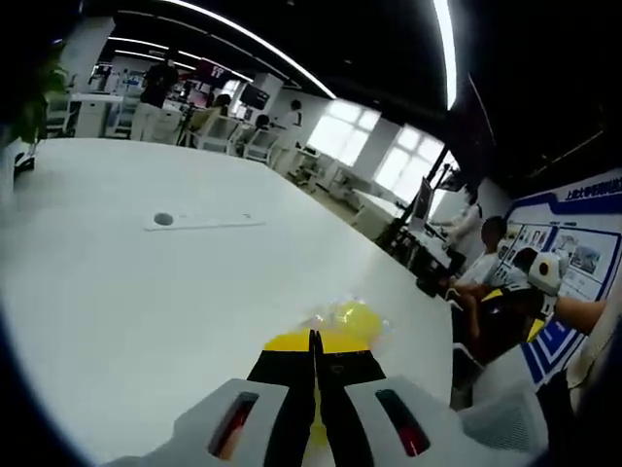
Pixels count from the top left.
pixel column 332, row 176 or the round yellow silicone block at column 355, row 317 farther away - Pixel column 332, row 176
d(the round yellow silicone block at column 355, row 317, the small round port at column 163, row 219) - 37.1 cm
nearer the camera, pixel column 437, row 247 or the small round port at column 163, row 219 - The small round port at column 163, row 219
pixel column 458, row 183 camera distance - 137.1 cm
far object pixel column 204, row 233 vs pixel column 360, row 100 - Pixel column 360, row 100
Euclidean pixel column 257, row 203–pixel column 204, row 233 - 25.5 cm
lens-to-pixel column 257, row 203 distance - 57.5 cm
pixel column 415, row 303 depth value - 51.0 cm
